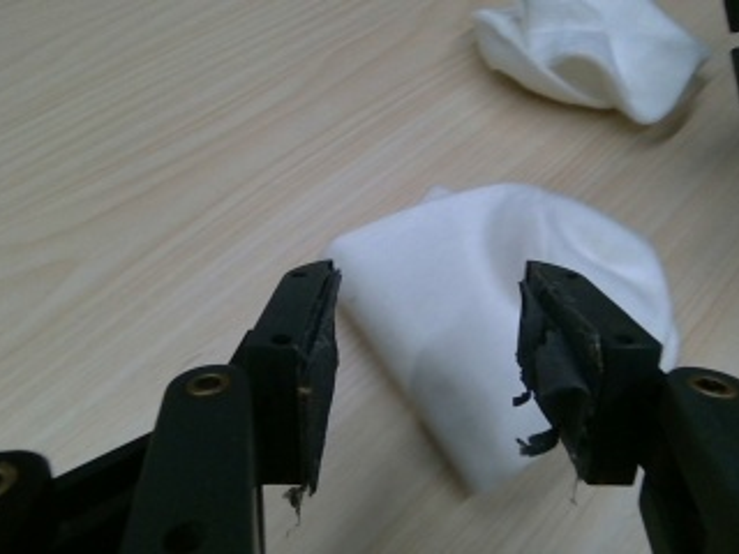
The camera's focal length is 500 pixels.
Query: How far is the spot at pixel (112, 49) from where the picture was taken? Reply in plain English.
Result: The depth is 24.2 cm.
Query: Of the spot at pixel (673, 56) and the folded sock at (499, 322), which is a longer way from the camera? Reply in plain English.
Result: The spot at pixel (673, 56) is more distant.
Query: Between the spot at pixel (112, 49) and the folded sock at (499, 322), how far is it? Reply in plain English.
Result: Estimated: 22.4 cm.
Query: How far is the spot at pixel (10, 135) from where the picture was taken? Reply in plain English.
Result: 20.9 cm.
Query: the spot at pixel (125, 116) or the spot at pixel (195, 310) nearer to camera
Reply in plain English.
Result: The spot at pixel (195, 310), I think.
